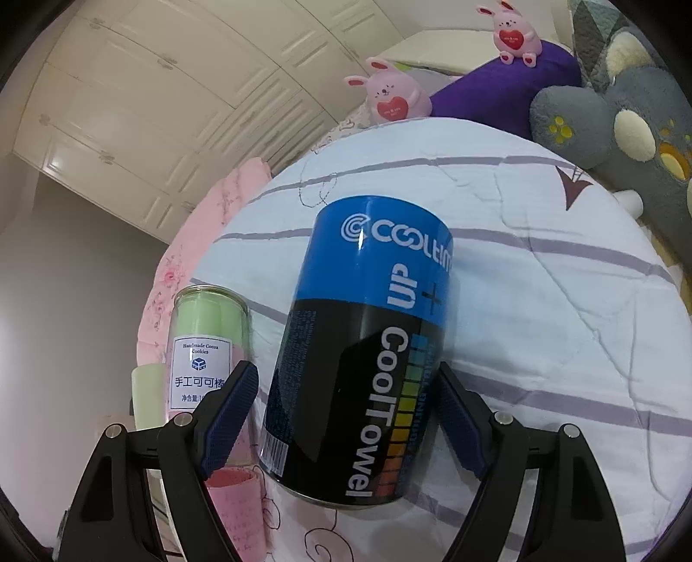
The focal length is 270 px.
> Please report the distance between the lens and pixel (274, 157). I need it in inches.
64.8 in
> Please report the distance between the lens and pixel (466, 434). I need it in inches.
2.8 in
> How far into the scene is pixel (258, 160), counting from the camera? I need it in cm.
126.1 cm
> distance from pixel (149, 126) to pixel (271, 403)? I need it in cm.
199.1 cm
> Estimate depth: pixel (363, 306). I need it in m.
0.083 m
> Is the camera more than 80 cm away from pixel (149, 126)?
yes
